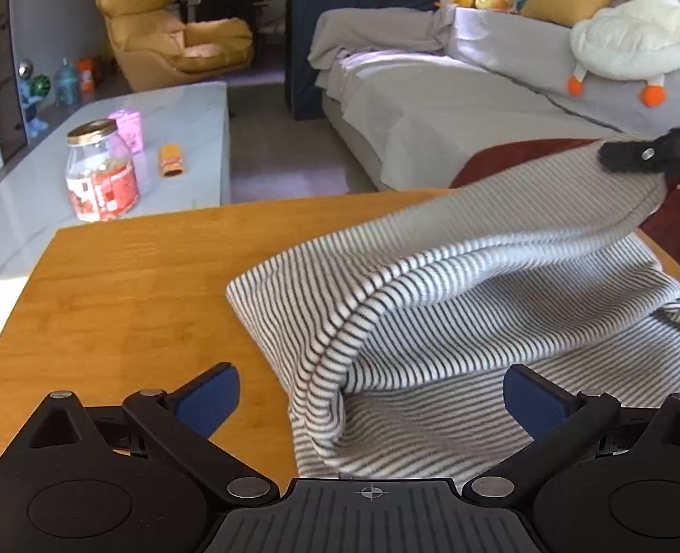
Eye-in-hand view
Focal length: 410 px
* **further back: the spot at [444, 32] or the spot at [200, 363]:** spot at [444, 32]
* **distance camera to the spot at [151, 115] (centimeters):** 105.0
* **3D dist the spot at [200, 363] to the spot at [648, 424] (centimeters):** 21.7
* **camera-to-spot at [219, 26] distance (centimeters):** 206.1
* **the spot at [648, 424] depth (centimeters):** 6.9
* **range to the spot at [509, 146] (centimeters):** 68.4
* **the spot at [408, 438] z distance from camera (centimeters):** 16.6
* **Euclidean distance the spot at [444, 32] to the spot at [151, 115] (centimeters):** 154.7
